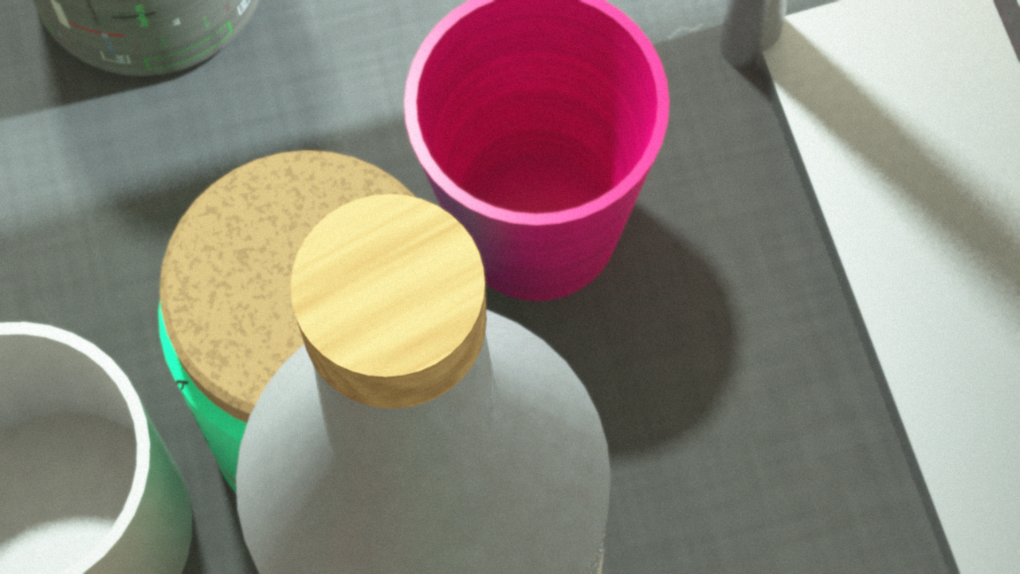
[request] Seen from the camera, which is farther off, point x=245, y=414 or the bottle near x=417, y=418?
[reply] point x=245, y=414
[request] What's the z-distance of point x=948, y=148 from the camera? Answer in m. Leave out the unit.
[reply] 0.667
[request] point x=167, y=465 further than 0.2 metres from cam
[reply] Yes
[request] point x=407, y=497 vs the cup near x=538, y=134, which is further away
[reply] cup near x=538, y=134
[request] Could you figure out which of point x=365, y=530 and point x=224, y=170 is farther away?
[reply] point x=224, y=170
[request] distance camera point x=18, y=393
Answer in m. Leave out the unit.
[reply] 0.630
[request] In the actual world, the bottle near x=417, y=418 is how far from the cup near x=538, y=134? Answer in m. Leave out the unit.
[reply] 0.308
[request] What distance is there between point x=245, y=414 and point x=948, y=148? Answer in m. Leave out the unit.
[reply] 0.242
